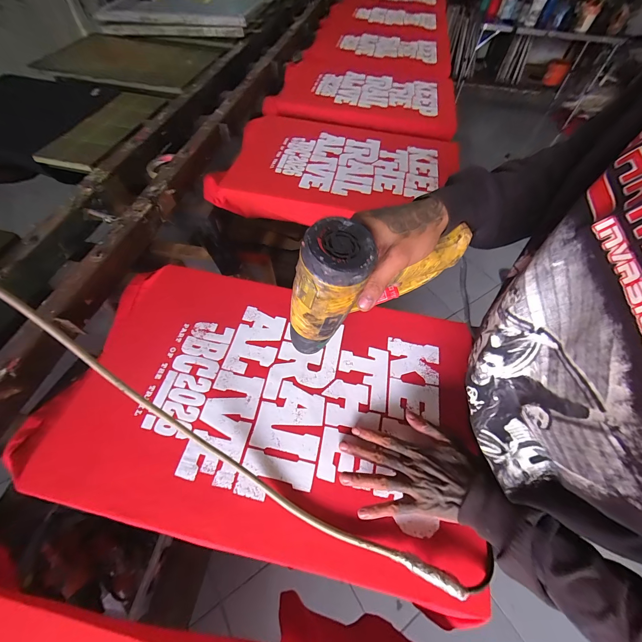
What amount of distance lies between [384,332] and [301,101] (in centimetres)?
92.1

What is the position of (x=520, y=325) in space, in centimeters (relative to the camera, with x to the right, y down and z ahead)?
(19.4, 0.4, 28.2)

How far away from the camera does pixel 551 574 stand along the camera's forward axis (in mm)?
271

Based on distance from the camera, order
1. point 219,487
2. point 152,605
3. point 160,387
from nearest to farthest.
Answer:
1. point 219,487
2. point 160,387
3. point 152,605

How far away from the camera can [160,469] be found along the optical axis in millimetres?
391

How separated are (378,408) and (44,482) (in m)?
0.457

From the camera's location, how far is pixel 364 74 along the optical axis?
1033mm

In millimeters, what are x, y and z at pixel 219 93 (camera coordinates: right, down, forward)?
(-350, -784, 994)

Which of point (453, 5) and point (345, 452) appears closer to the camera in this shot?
point (345, 452)

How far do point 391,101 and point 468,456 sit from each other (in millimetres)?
1062

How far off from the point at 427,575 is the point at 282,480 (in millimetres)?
199

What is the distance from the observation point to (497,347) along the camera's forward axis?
0.303m

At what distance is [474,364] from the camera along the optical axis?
1.083 feet

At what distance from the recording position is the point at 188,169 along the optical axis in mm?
739

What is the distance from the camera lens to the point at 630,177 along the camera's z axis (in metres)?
0.202

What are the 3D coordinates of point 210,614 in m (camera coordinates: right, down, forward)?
(-0.287, 0.763, 0.750)

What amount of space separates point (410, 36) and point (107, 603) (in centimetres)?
219.1

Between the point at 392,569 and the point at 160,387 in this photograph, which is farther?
the point at 160,387

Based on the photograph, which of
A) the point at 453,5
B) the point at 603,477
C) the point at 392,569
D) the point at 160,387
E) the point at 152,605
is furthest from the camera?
the point at 453,5

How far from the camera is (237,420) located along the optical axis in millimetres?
429

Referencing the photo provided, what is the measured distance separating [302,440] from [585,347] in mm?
340

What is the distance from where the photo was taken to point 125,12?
111.9 centimetres

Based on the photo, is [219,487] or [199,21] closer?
[219,487]
